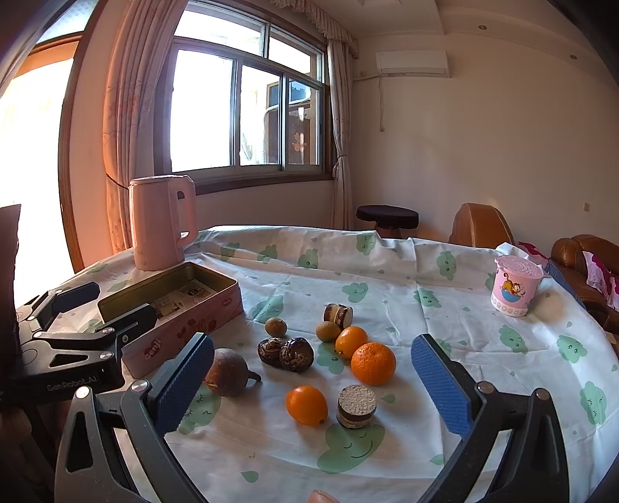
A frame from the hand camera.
Which is nearest the camera out of the bench at (388, 214) and the point at (312, 229)?
(1) the point at (312, 229)
(2) the bench at (388, 214)
Answer:
1
Is the point at (312, 210) nearer the camera than the purple-brown passion fruit at (228, 372), or is it the reverse?
(1) the purple-brown passion fruit at (228, 372)
(2) the point at (312, 210)
Answer:
1
From where this photo was taken, how far away is the point at (431, 98)?
(1) 5.8 feet
(2) 11.2 feet
(3) 21.7 feet
Answer:
1
Looking from the camera, how much further away is the point at (283, 152) than the point at (199, 84)?
(1) 4.6 feet
(2) 2.5 feet
(3) 1.3 feet
(4) 0.7 feet
Answer:
2
Tell me the distance from the viewpoint to the point at (364, 214).
(1) 6.8 feet
(2) 3.9 feet
Answer:
1
Say the depth of the point at (452, 95).
(1) 5.3 feet
(2) 2.5 feet
Answer:
1
